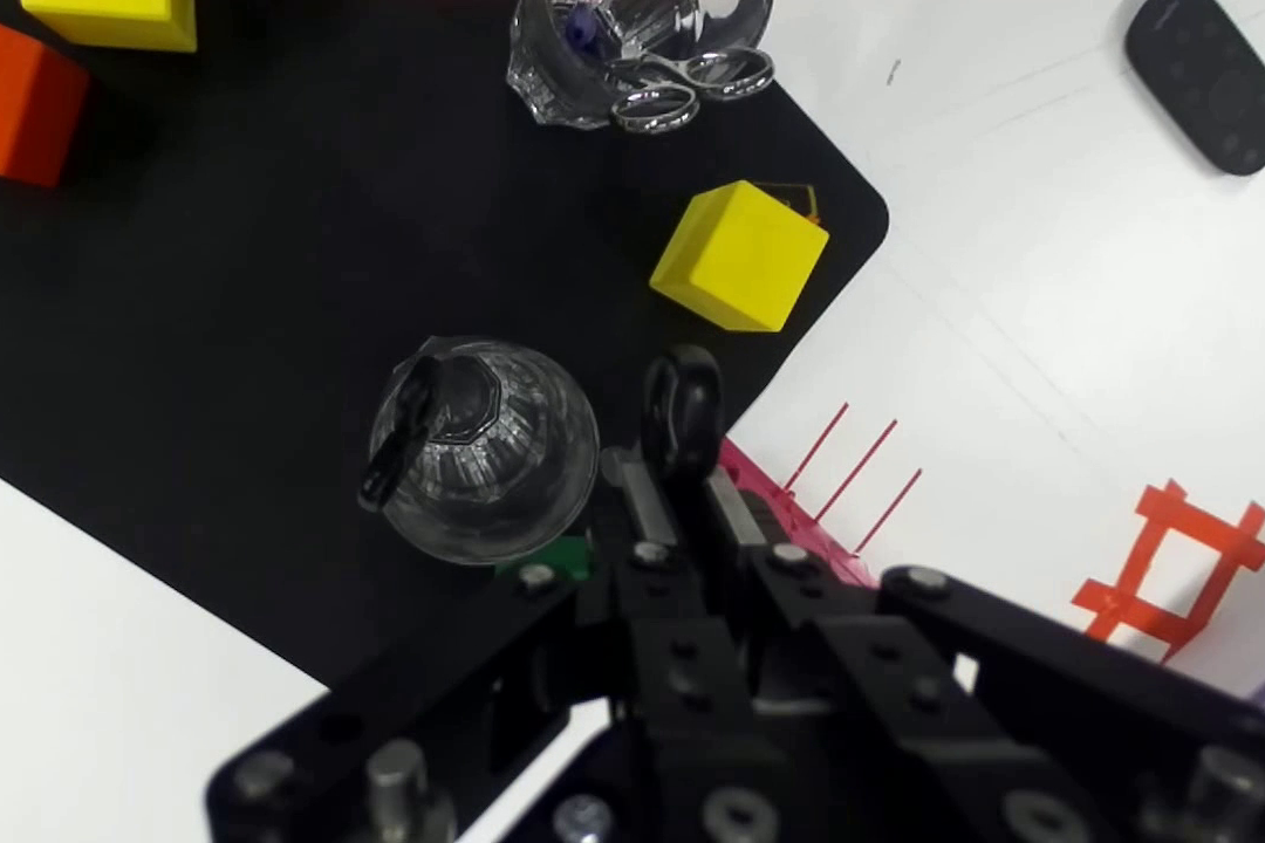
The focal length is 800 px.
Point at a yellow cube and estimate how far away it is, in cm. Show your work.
Position in the image: (744, 249)
Edge pixels: (679, 225), (802, 290)
Apparent span = √((802 - 679)² + (290 - 225)²) = 139 px
True span ≈ 6.3 cm
Depth = focal length × true span / apparent span = 800 × 6.3 / 139 = 36.3 cm
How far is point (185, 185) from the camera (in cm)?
34.8
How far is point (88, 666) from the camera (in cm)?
38.2
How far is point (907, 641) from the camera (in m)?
0.098
